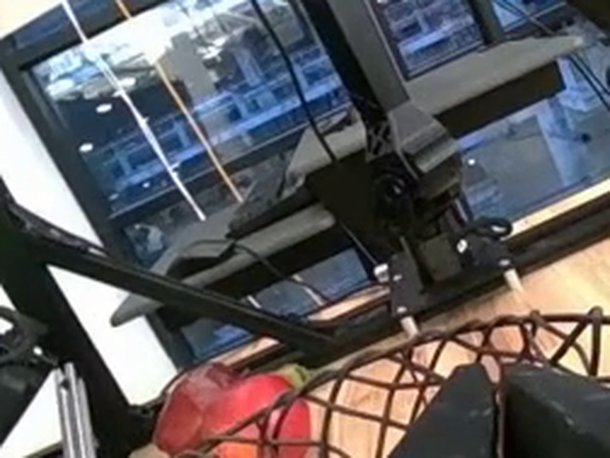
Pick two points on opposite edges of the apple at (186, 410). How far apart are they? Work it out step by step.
Physical size ≈ 7.9 cm
Endpoints: (162, 450), (215, 363)
Size in pixels = √((215 - 162)² + (450 - 363)²) = 102 px
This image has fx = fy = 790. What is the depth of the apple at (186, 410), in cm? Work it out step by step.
Depth = focal length · physical size / size in pixels = 790 · 7.9 / 102 = 61.2 cm
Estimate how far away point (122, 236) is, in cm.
378.4
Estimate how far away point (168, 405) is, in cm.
63.4
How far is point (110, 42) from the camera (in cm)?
354.9
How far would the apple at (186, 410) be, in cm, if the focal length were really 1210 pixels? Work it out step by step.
Depth = focal length · physical size / size in pixels = 1210 · 7.9 / 102 = 93.7 cm
